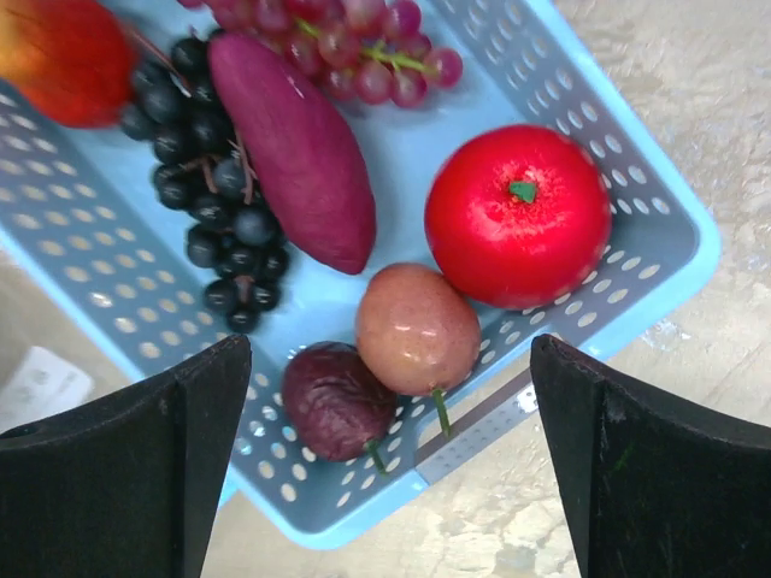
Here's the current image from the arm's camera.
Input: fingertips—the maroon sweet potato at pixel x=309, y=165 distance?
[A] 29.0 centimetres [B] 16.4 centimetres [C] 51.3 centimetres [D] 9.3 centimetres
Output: D
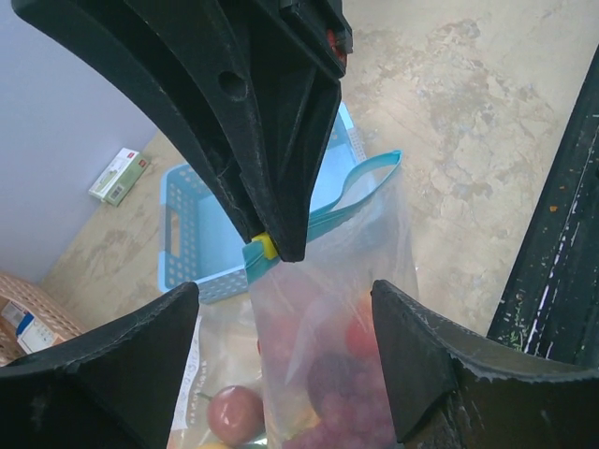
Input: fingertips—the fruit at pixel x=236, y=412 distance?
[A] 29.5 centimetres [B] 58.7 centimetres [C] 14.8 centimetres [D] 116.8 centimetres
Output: A
